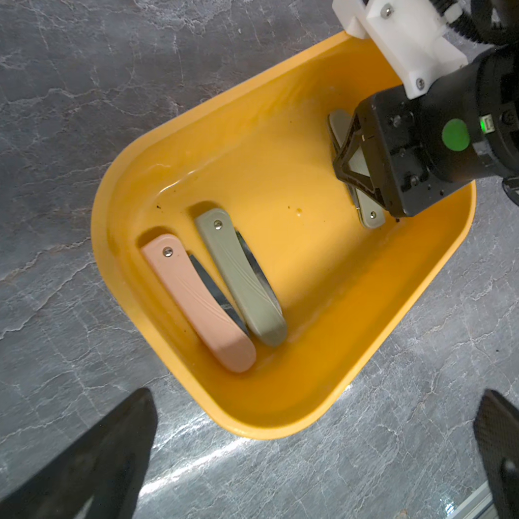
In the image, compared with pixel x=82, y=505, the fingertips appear higher.
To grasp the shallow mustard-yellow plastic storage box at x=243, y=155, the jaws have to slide left.
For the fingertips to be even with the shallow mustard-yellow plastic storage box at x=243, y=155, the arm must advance 17.2 cm.
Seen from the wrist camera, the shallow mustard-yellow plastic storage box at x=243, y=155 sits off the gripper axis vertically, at 1.9 cm up.
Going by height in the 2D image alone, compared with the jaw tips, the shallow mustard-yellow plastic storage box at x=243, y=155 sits higher.
